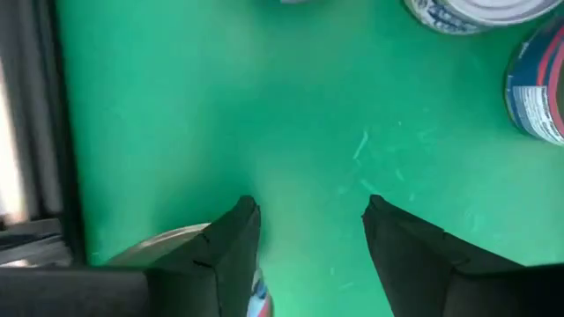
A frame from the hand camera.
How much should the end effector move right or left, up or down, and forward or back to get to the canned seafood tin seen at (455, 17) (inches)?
Right: 3.0 inches, up: 3.0 inches and forward: 2.4 inches.

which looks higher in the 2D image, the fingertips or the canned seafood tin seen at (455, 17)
The canned seafood tin seen at (455, 17).

